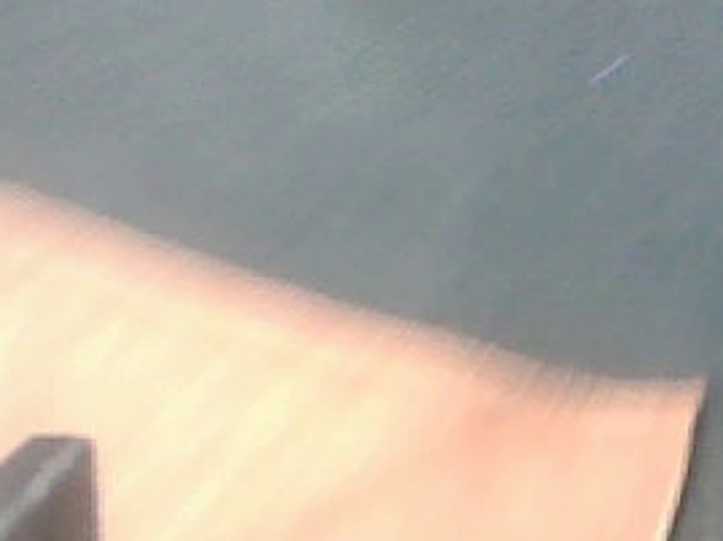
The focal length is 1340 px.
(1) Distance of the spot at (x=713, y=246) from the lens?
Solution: ~35 cm.
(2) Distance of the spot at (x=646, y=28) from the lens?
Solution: ~38 cm.
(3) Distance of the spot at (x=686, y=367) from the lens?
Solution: ~34 cm.
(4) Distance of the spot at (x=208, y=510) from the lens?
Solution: ~35 cm.
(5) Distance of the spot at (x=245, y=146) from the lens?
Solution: ~39 cm.
